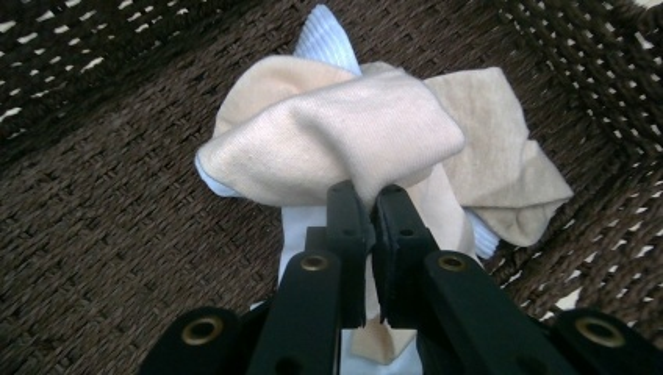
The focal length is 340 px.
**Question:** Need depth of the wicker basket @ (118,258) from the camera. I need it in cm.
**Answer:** 18.7 cm

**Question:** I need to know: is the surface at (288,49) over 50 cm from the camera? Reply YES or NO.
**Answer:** NO

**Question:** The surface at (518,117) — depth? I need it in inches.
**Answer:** 7.9 in

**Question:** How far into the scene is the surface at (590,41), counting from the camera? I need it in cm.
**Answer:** 20.1 cm

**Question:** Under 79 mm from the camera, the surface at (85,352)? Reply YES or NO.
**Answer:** NO

